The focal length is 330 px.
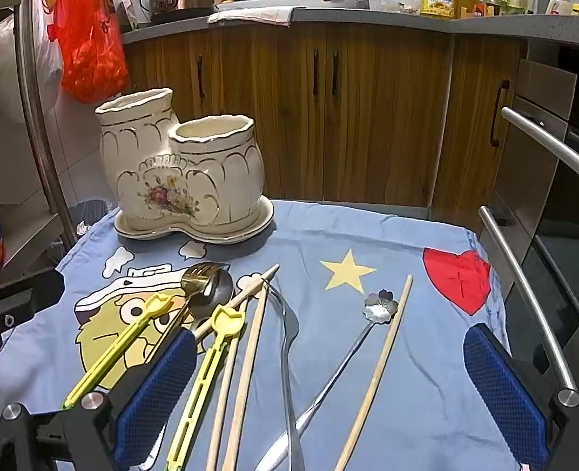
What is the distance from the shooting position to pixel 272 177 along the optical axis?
1232mm

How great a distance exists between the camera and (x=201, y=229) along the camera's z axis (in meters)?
0.32

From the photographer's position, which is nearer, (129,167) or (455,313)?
(455,313)

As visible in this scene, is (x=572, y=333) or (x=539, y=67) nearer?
(x=572, y=333)

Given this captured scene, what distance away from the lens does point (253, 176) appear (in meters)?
0.30

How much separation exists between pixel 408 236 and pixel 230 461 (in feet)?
0.88

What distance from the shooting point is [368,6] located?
45.46 inches

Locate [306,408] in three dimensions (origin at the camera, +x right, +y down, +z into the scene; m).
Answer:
(0.008, 0.108, 0.189)

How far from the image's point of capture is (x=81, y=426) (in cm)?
5.6

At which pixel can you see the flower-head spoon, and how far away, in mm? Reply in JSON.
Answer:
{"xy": [331, 378], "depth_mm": 207}

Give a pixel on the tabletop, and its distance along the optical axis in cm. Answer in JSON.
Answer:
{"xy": [439, 424], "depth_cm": 16.5}

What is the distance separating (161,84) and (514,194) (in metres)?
1.16

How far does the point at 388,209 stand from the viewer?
1228 millimetres

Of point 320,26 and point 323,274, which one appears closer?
point 323,274

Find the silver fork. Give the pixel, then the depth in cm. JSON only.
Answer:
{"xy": [288, 386], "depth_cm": 20.3}

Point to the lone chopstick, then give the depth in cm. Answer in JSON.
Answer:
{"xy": [374, 381], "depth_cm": 20.0}

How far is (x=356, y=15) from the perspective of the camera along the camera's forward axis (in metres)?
0.83

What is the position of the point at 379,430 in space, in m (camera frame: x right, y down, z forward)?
(0.051, 0.117, 0.169)

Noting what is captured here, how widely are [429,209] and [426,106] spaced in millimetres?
404

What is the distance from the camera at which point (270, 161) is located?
1198mm

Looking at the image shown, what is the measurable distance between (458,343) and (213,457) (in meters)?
0.19
